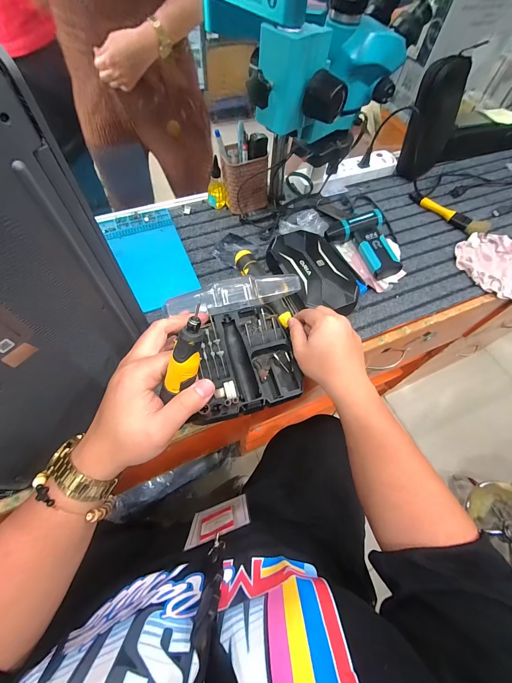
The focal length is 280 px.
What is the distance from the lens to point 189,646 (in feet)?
0.819

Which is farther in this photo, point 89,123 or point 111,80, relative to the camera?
point 89,123

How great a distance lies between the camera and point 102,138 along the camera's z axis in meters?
0.785

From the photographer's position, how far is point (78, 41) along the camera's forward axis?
65.0 cm

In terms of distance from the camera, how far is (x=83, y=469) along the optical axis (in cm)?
25.5

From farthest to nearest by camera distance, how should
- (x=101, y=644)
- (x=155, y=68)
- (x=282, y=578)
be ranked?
(x=155, y=68), (x=282, y=578), (x=101, y=644)

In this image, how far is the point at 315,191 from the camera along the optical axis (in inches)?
25.60

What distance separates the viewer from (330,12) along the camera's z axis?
38.7 cm

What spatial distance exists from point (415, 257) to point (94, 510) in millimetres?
665

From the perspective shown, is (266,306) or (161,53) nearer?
(266,306)

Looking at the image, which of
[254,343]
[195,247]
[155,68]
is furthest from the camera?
[155,68]

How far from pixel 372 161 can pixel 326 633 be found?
0.857m

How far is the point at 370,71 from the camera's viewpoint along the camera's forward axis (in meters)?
0.428

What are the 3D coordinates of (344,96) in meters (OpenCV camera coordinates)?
(0.121, -0.332, 0.385)

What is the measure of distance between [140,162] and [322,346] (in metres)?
0.747

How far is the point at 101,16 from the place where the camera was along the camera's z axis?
62.5cm

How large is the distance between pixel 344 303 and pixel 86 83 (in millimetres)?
846

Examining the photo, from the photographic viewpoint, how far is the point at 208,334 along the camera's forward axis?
438 mm

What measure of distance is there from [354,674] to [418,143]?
87.1 cm

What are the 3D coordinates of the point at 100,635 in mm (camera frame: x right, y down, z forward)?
(-138, 260, 252)

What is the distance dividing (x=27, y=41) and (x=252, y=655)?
4.851 ft

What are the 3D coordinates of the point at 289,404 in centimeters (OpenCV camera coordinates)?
(10.5, 19.4, 87.7)

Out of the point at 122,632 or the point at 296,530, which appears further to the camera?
the point at 296,530
